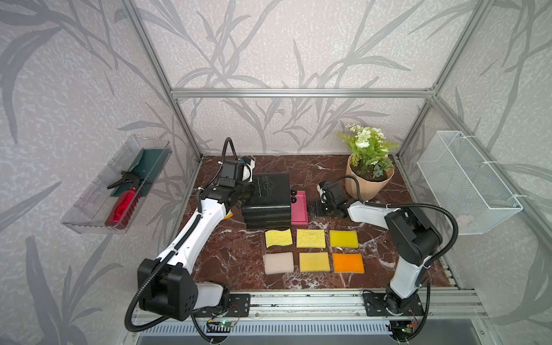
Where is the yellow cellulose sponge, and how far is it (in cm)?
(305, 238), 90.1 cm
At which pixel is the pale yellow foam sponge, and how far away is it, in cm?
(309, 261), 83.3 cm
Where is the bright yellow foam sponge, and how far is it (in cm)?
(349, 239), 90.1 cm
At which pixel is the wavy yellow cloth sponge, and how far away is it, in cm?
(273, 237), 89.4 cm
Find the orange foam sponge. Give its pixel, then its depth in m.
(343, 262), 0.842 m
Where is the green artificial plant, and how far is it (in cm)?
(365, 144), 85.2 cm
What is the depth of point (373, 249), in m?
0.88
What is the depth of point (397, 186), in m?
1.09
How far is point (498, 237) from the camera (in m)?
0.69
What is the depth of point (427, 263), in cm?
53.1
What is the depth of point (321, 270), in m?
0.82
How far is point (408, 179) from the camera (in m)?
1.18
